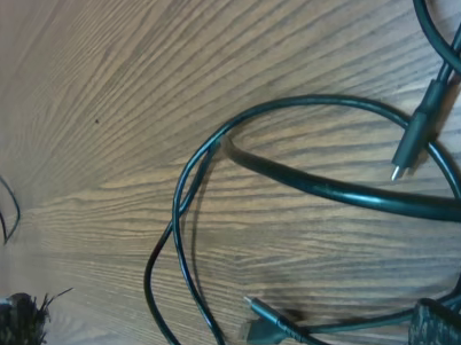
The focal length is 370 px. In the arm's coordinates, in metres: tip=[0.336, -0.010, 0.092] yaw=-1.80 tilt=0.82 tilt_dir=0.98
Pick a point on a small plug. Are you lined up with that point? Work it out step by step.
Small plug: pixel (421, 128)
Going straight down, the gripper lands at: (393, 231)
Gap right in the image ≈ 0.013 m
Gap up in the image ≈ 0.047 m
Image right, in the arm's axes = (cos(yaw), sin(yaw)) = (cos(-1.80), sin(-1.80)) = (-0.227, -0.974)
Image up, in the arm's axes = (-sin(yaw), cos(yaw)) = (0.974, -0.227)
Move = gap right × image right + gap up × image up = 0.013 × (-0.227, -0.974) + 0.047 × (0.974, -0.227) = (0.043, -0.023) m
New position = tip + move = (0.336, -0.010) + (0.043, -0.023) = (0.379, -0.033) m
Distance to move = √(0.043² + (-0.023)²) = 0.049 m
Lined up (within 0.02 m)? 0.049 ≥ 0.02, so no
